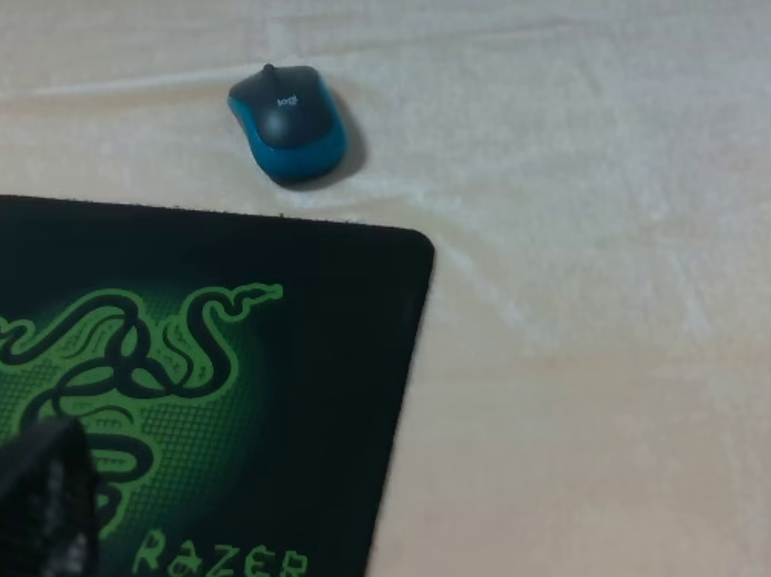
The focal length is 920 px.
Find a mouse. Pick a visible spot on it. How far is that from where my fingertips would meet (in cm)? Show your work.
Where the fingertips would meet: at (449, 481), depth ~ 12.0 cm
Mouse: at (284, 108), depth ~ 51.0 cm
Forward = object depth - fingertip depth = 51.0 - 12.0 = 39.0 cm
Right of the fingertips ~ -7.6 cm
Down from the fingertips ~ -10.6 cm
Total distance = sqrt(forward**2 + right**2 + down**2) = sqrt(39.0**2 + (-7.6)**2 + (-10.6)**2) = 41.1 cm
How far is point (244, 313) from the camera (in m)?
0.462
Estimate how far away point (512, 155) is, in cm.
53.2
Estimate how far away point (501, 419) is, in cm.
41.9
